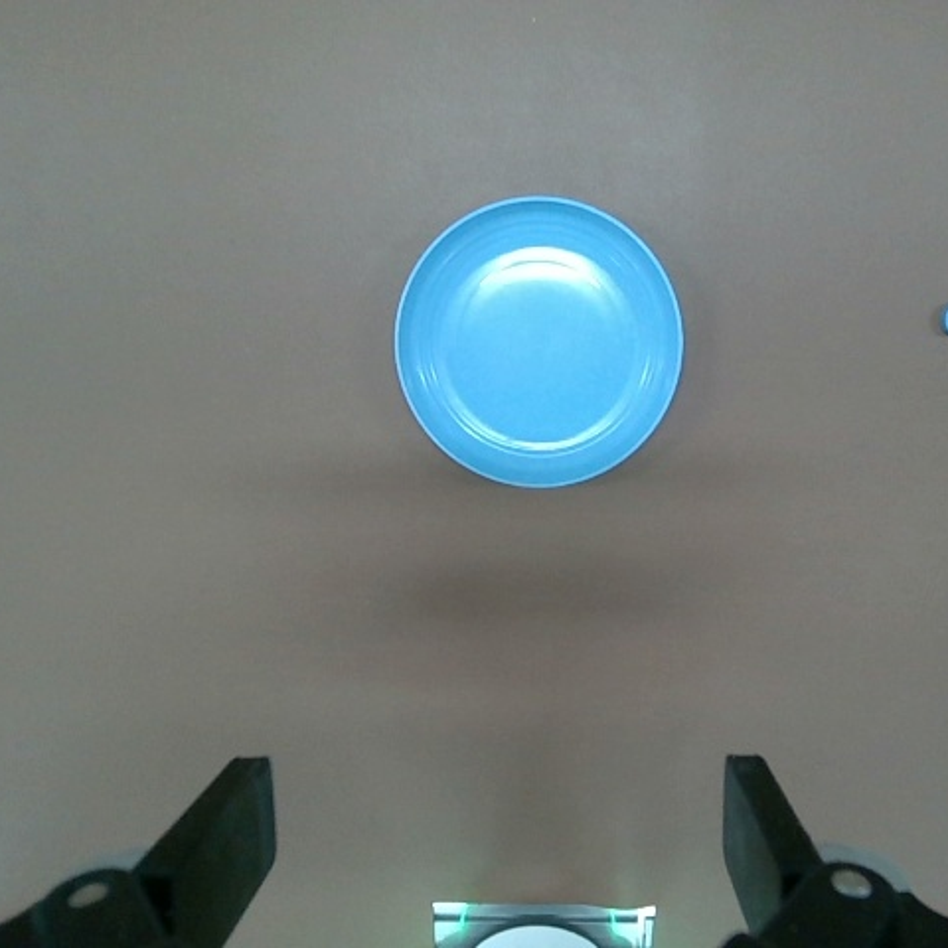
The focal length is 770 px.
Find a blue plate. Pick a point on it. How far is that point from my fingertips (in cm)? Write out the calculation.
Where the fingertips would meet: at (501, 772), depth ≈ 16.4 cm
Blue plate: at (540, 326), depth ≈ 54.2 cm
Ahead = object depth − fingertip depth = 54.2 − 16.4 = 37.8 cm
Right of the fingertips ≈ 0.4 cm
Down from the fingertips ≈ -17.2 cm
Total distance = √(ahead² + right² + down²) = √(37.8² + 0.4² + (-17.2)²) = 41.5 cm
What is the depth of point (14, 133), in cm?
51.2
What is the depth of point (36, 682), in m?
0.610
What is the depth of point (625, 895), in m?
0.662
